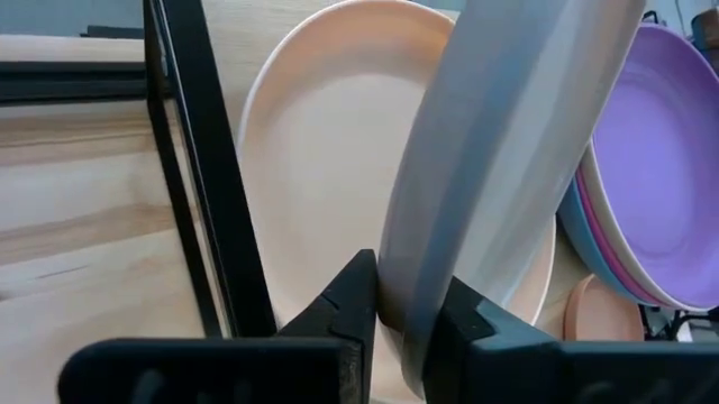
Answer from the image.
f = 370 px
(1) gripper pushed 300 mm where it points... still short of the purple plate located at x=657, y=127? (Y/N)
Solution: N
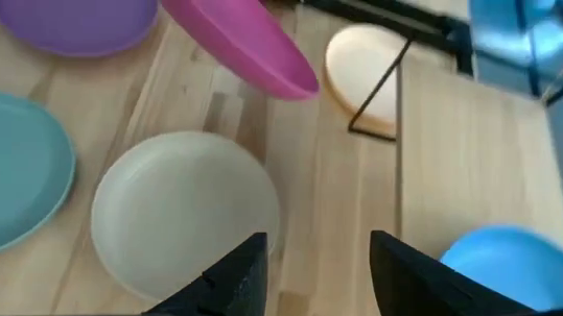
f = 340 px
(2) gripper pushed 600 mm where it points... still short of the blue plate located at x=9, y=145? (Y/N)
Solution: N
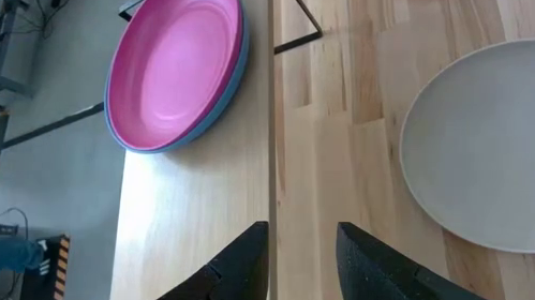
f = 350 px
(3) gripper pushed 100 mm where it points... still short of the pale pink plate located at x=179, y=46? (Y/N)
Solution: Y
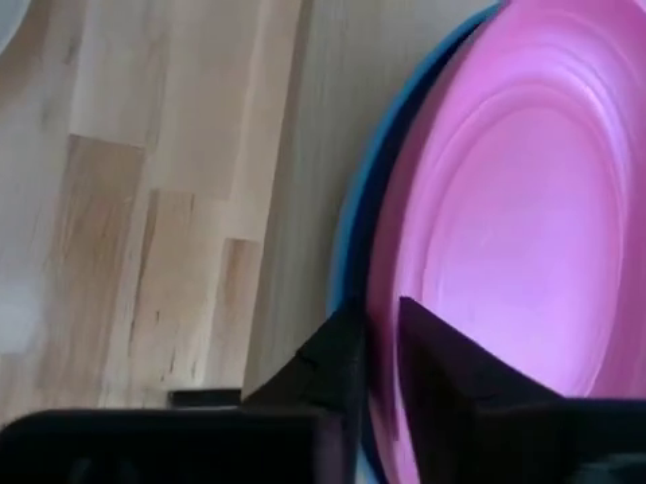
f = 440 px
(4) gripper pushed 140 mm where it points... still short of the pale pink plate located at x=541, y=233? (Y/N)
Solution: N
